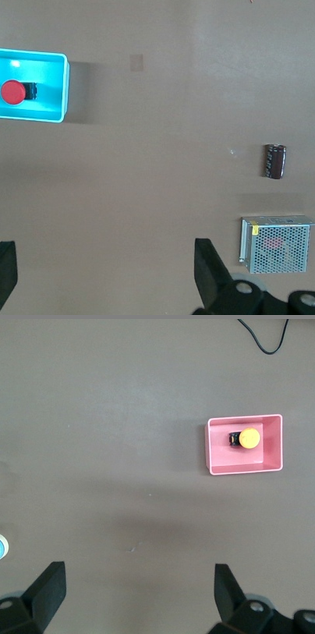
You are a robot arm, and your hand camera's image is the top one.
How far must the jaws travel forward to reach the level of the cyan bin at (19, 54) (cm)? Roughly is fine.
34
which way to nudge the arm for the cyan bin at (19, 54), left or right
left
